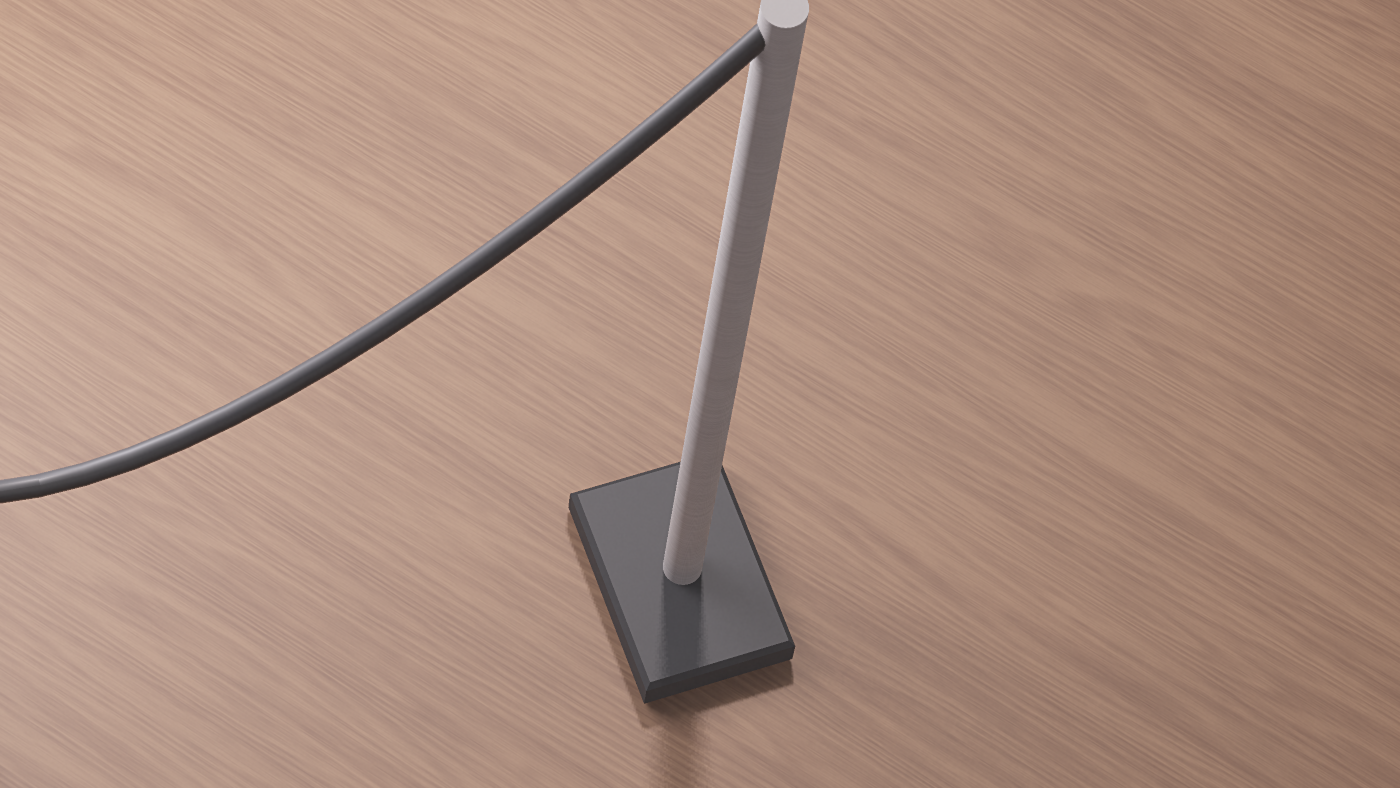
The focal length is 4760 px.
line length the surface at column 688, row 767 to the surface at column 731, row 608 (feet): 0.2
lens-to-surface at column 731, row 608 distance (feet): 5.5
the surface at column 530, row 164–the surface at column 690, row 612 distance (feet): 0.6
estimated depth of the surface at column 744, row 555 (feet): 5.5
